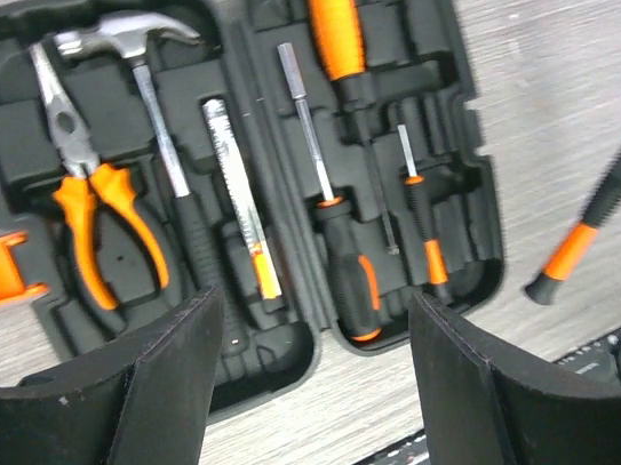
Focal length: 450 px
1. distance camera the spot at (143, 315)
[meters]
The spot at (143, 315) appears at a camera distance of 0.279 meters.
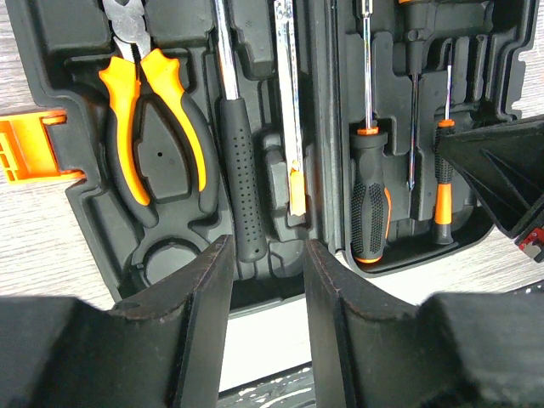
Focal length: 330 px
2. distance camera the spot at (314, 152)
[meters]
The spot at (314, 152) appears at a camera distance of 0.206 meters.
